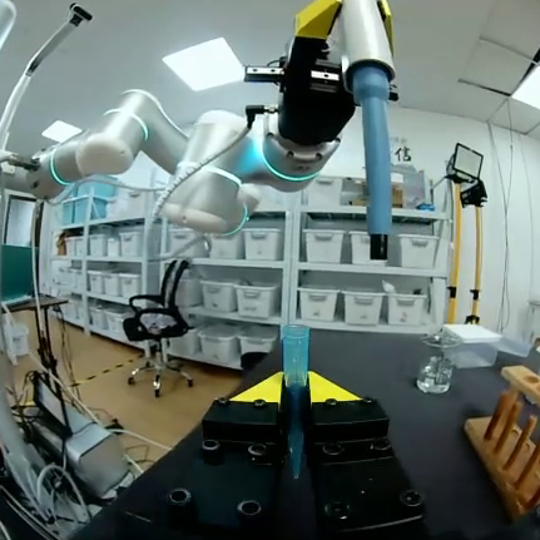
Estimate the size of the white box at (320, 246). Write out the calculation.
Actual size ≈ 24.9 cm
Endpoints: (306, 246), (341, 246)
Size in pixels = 341 - 306 = 35 px
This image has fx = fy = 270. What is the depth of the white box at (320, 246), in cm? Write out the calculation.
Distance = focal length · actual size / size in pixels = 270 · 24.9 / 35 = 192.1 cm
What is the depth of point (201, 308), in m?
2.063
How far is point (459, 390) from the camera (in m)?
0.348
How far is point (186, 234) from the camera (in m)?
2.033
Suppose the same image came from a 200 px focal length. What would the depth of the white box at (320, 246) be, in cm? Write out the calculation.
Distance = focal length · actual size / size in pixels = 200 · 24.9 / 35 = 142.3 cm
